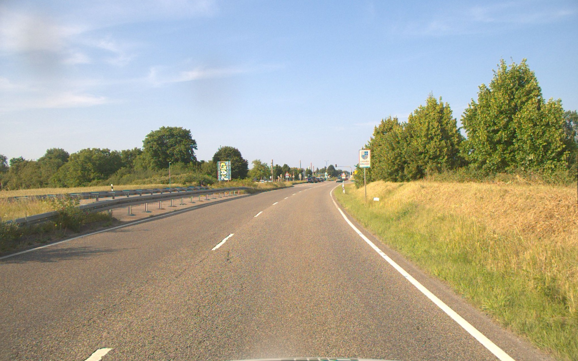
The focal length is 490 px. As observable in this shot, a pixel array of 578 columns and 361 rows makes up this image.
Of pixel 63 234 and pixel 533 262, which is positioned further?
pixel 63 234

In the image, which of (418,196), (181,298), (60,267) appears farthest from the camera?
(418,196)

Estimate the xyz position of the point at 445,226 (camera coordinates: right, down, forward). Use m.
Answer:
(3.58, 1.09, 11.44)

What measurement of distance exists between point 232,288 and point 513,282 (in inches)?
149

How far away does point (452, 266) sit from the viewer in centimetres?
777

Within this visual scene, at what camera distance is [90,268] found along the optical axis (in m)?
8.00

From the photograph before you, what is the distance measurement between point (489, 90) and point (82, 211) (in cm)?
1590

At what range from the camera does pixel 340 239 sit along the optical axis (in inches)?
489

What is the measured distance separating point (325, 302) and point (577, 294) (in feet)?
9.57

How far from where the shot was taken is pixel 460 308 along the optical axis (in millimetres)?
5925

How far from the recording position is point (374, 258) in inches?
374

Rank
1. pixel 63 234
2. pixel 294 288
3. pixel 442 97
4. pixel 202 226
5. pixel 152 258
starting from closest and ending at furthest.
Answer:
pixel 294 288 < pixel 152 258 < pixel 63 234 < pixel 202 226 < pixel 442 97

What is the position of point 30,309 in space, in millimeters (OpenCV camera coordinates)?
(-2981, 1428, 5506)

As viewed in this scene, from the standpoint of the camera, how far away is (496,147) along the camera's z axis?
1747 cm

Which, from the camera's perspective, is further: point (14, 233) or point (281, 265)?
point (14, 233)

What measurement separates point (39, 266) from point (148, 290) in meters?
2.73

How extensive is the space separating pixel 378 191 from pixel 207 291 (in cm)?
2476

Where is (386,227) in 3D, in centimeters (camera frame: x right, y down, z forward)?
(260, 134, 1370)

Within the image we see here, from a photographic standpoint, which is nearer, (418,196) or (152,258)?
(152,258)

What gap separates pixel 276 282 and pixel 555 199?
221 inches

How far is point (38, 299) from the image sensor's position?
20.0 feet

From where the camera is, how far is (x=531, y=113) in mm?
17807

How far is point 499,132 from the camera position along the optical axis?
18414 mm
